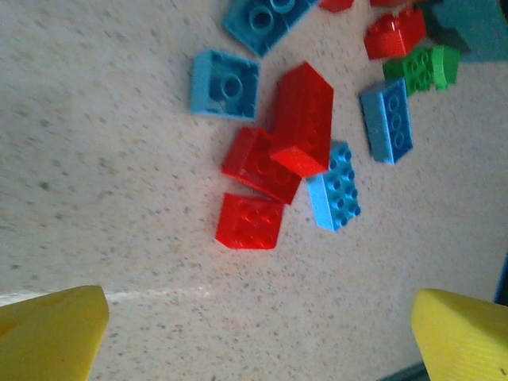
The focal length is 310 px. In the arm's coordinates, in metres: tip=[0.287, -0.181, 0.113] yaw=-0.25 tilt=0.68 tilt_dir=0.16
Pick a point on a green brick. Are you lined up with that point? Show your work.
Green brick: pixel (421, 67)
Where the gripper would land if lowered vertically: (150, 218)
Gap right in the picture ≈ 0.229 m
Gap up in the picture ≈ 0.099 m
Picture right, in the arm's axes = (cos(yaw), sin(yaw)) = (cos(-0.25), sin(-0.25)) = (0.969, -0.247)
Picture up, in the arm's axes = (-sin(yaw), cos(yaw)) = (0.247, 0.969)
Move = gap right × picture right + gap up × picture up = 0.229 × (0.969, -0.247) + 0.099 × (0.247, 0.969) = (0.246, 0.039) m
Target = tip + move = (0.287, -0.181) + (0.246, 0.039) = (0.533, -0.142) m
Length of the move = √(0.246² + 0.039²) = 0.249 m
Lined up (within 0.02 m)? 0.249 ≥ 0.02, so no
